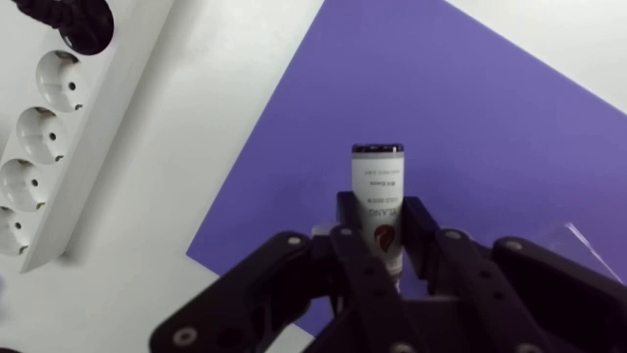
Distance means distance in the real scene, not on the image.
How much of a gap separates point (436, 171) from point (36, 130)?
0.926 ft

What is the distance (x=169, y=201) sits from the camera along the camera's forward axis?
0.944ft

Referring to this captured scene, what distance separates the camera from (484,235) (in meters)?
0.26

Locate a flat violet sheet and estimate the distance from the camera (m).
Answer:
[441, 97], 0.243 m

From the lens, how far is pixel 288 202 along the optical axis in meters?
0.27

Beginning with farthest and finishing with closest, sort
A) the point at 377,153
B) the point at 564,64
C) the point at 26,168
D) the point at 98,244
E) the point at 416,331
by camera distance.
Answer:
1. the point at 98,244
2. the point at 26,168
3. the point at 564,64
4. the point at 377,153
5. the point at 416,331

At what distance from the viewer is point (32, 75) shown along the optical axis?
231 mm

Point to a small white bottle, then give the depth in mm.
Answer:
(375, 169), 158 mm

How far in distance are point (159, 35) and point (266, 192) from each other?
13.7cm

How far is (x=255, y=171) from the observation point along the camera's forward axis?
0.893 ft

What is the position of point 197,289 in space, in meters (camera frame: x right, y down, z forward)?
(-0.099, 0.093, 0.303)

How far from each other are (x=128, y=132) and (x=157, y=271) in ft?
0.39

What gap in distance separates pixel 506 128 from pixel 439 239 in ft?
0.51

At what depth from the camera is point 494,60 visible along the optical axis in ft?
0.77

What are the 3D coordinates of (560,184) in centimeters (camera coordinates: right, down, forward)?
(16.8, 0.4, 24.6)

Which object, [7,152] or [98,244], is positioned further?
[98,244]

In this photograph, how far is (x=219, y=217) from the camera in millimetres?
284

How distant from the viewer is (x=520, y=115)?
0.24 meters
